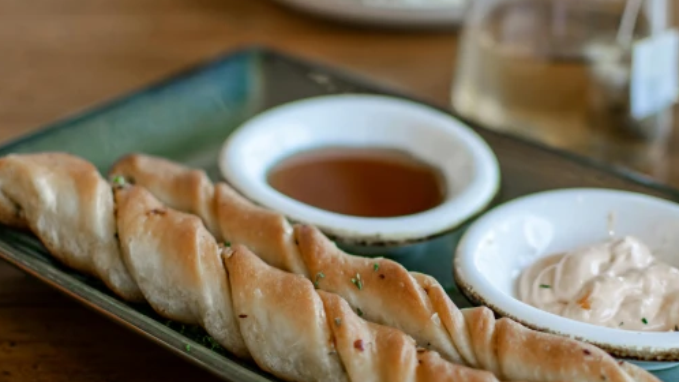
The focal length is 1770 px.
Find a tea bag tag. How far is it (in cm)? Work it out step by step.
Location: (655, 74)
Edge pixels: (642, 118), (666, 30)
Size in pixels = √((666 - 642)² + (118 - 30)²) = 91 px
True size ≈ 3.1 cm
Distance from the camera = focal length · true size / size in pixels = 1770 · 3.1 / 91 = 60.3 cm
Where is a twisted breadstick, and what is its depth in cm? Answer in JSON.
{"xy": [311, 334], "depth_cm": 47.1}
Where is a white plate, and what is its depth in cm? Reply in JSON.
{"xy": [625, 218], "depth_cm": 54.5}
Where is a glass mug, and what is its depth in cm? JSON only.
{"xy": [585, 21], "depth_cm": 62.1}
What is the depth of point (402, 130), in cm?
60.4
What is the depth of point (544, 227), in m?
0.544
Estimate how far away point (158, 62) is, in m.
0.699
